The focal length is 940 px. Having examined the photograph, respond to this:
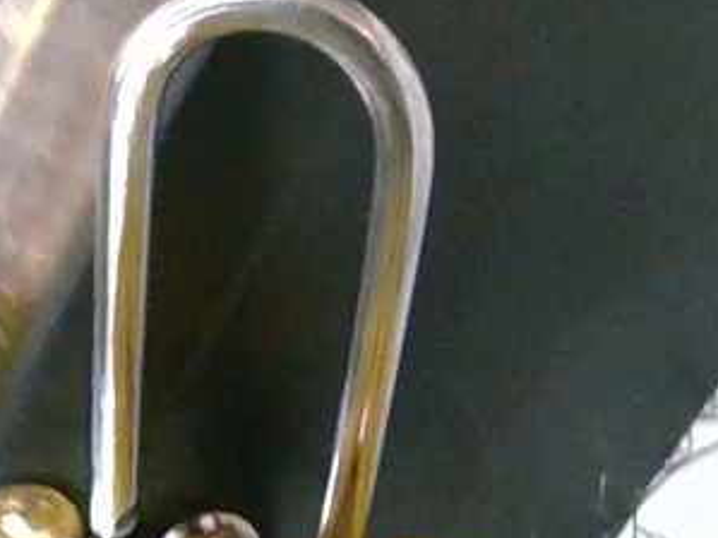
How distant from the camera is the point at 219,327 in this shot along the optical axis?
0.290 feet

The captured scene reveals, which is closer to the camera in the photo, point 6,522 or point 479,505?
point 6,522

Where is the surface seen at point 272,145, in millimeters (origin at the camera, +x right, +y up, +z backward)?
(-8, 11, -84)

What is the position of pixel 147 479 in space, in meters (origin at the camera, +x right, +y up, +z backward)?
(-0.021, -0.020, -0.091)

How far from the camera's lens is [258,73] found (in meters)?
0.080

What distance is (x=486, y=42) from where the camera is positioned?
0.092 m

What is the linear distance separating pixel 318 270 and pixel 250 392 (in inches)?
0.55

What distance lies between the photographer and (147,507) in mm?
92

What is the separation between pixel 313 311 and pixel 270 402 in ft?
0.034

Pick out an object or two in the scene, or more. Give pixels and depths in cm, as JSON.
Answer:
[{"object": "painted starry-night box", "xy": [613, 39], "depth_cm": 9.8}]

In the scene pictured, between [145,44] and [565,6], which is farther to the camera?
[565,6]

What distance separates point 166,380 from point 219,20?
0.038 m

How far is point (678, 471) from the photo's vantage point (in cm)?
12.6

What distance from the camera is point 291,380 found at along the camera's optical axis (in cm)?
9.4

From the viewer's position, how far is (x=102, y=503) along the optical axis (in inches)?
3.36

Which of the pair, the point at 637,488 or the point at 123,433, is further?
the point at 637,488

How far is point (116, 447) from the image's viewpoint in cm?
8.2

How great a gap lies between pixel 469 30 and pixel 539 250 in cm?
2.7
